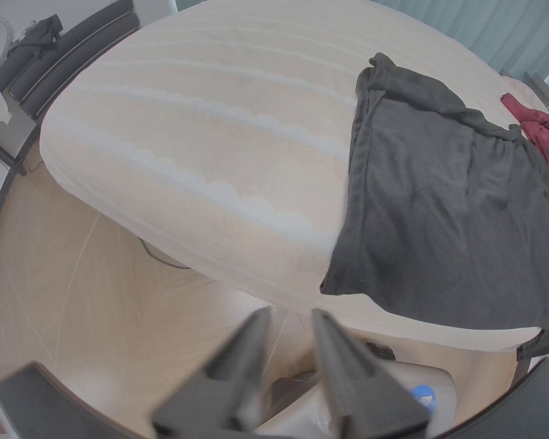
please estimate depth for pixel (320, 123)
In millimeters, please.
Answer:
around 153 mm
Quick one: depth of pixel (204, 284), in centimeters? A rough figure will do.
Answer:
around 55 cm
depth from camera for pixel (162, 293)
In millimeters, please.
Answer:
around 507 mm
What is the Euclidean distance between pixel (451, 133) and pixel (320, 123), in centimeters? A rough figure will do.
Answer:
around 17 cm
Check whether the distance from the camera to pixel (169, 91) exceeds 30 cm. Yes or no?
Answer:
no
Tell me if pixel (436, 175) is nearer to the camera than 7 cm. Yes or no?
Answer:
no
